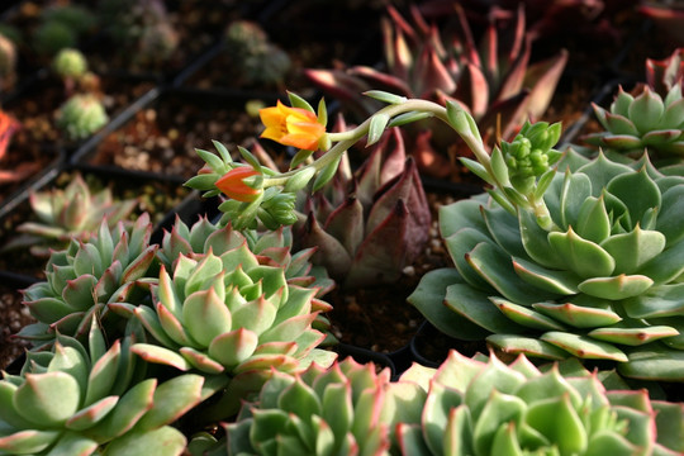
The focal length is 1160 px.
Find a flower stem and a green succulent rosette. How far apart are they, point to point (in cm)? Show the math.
Flower stem: pixel (357, 134), depth ≈ 39.1 cm
Green succulent rosette: pixel (229, 322), depth ≈ 37.2 cm
Difference in the image plane ≈ 7.4 cm
Depth difference = 39.1 - 37.2 = 1.9 cm
Straight-line distance = √(difference in the image plane² + depth difference²) = √(7.4² + 1.9²) = 7.6 cm
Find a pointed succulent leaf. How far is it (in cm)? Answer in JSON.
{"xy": [633, 335], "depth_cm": 37.5}
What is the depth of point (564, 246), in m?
0.393
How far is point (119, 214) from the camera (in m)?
0.542
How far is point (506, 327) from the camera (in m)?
0.401
